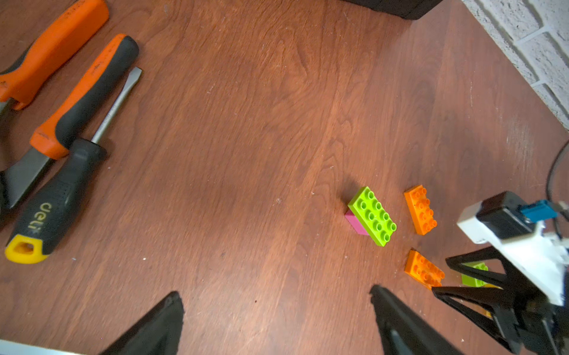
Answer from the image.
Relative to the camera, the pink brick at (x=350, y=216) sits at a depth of 0.243 m.
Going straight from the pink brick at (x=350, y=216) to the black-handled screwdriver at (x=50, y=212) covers 0.266 m.
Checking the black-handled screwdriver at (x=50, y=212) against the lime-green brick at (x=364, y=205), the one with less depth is the black-handled screwdriver.
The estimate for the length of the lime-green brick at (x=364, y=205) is 0.066 m.
